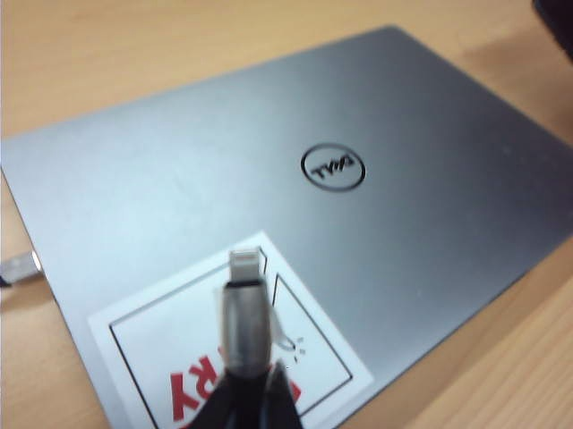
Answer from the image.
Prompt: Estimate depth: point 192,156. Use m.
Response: Around 0.24 m.

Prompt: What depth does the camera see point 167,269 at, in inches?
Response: I'd estimate 8 in.

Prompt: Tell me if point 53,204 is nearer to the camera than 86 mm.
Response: no

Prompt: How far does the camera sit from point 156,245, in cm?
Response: I'd estimate 20 cm.

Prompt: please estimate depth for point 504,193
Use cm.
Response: Maybe 25 cm.

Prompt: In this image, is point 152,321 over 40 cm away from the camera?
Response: no

